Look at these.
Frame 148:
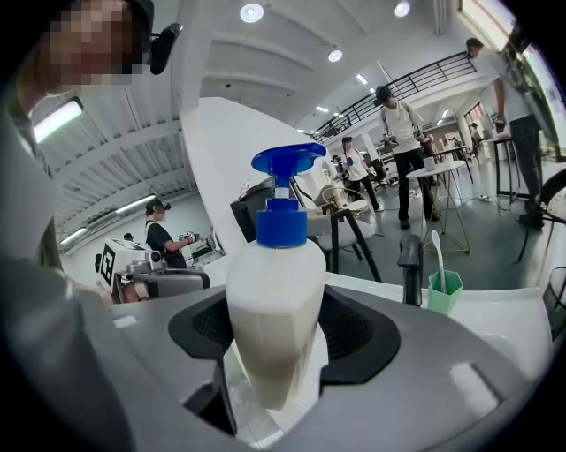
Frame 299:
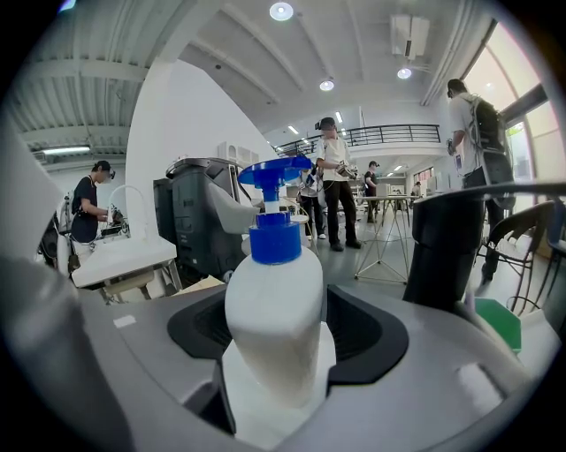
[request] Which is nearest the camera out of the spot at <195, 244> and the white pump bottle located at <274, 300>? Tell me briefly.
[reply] The white pump bottle located at <274, 300> is the nearer one.
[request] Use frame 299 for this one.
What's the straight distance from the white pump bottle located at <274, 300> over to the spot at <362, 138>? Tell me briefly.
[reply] About 595.7cm apart.
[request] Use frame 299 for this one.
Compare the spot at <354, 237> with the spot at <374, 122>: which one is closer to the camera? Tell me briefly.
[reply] Should be the spot at <354, 237>.
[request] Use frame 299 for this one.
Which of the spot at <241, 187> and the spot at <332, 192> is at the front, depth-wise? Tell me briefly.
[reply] The spot at <241, 187>, by the look of it.
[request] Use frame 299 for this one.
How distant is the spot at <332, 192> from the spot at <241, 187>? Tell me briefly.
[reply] Around 104.5cm, point to point.
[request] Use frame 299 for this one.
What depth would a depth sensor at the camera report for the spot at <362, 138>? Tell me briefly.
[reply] I'd say 411.5cm.
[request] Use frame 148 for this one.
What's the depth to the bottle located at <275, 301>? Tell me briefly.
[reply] The bottle located at <275, 301> sits about 5.6cm away.
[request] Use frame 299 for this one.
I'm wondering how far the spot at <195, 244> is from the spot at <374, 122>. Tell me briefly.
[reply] It comes to 616.2cm.
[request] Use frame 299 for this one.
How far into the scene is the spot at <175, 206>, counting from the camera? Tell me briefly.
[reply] The spot at <175, 206> sits about 96.3cm away.
